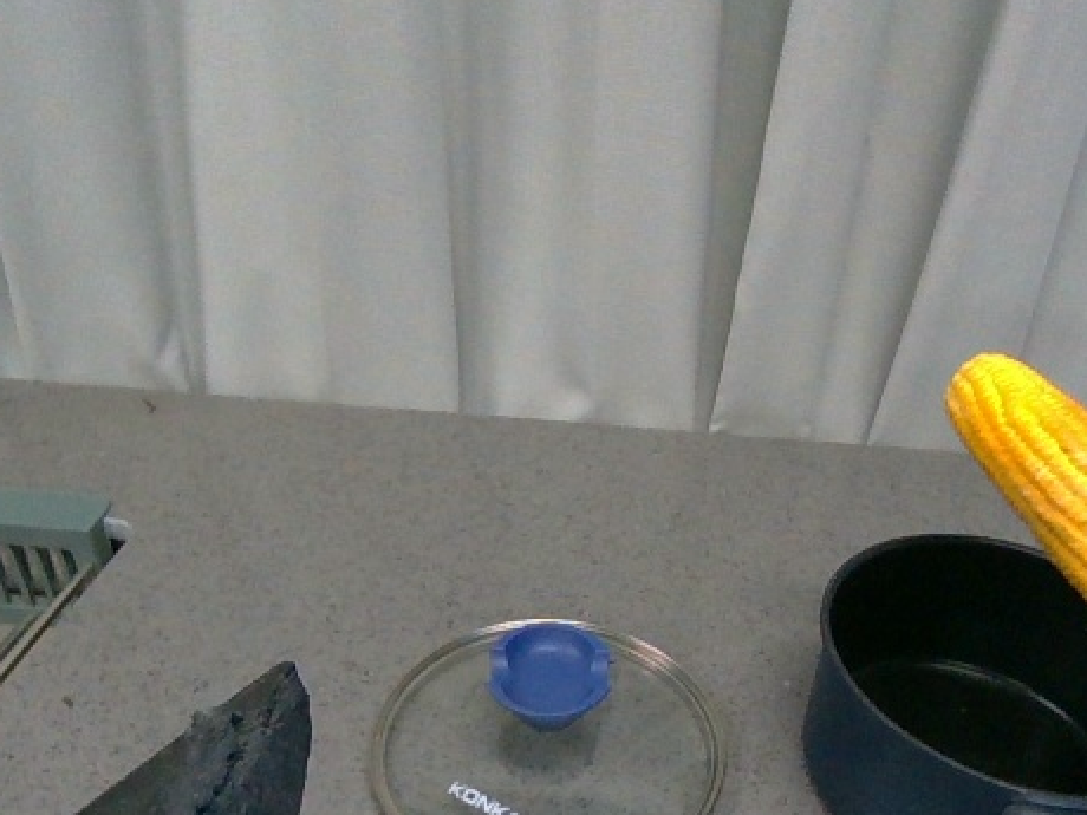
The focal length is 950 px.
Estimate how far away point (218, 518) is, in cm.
61.1
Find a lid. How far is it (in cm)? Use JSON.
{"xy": [549, 754], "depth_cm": 45.9}
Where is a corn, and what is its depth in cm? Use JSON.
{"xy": [1069, 476], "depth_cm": 31.2}
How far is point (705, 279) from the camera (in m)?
0.683
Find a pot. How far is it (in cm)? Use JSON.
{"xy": [970, 664], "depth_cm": 51.9}
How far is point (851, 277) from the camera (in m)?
0.681
